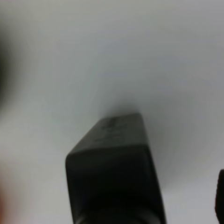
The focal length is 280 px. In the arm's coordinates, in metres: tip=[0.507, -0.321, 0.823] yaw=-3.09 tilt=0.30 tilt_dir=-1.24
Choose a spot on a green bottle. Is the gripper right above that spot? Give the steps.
Green bottle: at (112, 168)
Where the gripper would land: (108, 186)
Gap right in the image ~ 0.003 m
Gap up in the image ~ 0.014 m
Image right, in the arm's axes = (cos(yaw), sin(yaw)) = (cos(-3.09), sin(-3.09)) = (-0.999, -0.052)
Image up, in the arm's axes = (-sin(yaw), cos(yaw)) = (0.052, -0.999)
Move = gap right * image right + gap up * image up = 0.003 * (-0.999, -0.052) + 0.014 * (0.052, -0.999) = (-0.002, -0.014) m
New position = tip + move = (0.507, -0.321) + (-0.002, -0.014) = (0.505, -0.335) m
Length of the move = sqrt((-0.002)**2 + (-0.014)**2) = 0.014 m
Lined up (within 0.02 m)? 0.014 < 0.02, so yes
